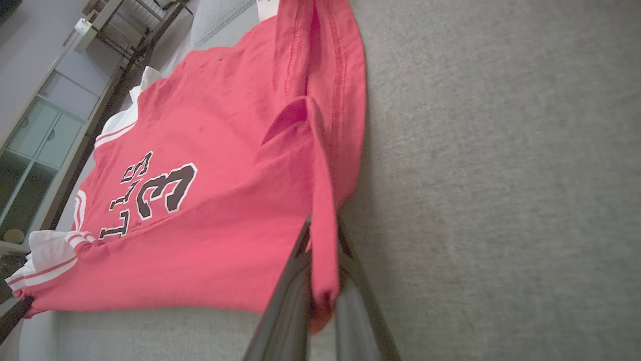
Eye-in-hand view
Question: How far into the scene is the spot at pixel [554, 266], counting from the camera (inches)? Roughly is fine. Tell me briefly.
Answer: 3 inches from the camera.

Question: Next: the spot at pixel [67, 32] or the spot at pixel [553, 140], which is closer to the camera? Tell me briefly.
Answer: The closer one is the spot at pixel [553, 140].

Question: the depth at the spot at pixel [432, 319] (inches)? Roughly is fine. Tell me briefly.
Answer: Somewhere near 4 inches.

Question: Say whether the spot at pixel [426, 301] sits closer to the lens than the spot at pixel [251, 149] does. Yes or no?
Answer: yes

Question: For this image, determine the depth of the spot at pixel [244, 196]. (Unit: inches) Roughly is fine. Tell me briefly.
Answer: I'd say 6 inches.

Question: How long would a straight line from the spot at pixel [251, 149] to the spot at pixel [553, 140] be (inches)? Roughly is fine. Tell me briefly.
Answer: That's roughly 6 inches.

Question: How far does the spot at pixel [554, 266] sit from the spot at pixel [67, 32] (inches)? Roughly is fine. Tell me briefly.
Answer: Just about 126 inches.

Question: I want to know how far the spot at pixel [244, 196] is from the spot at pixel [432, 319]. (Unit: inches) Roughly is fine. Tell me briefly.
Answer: About 5 inches.

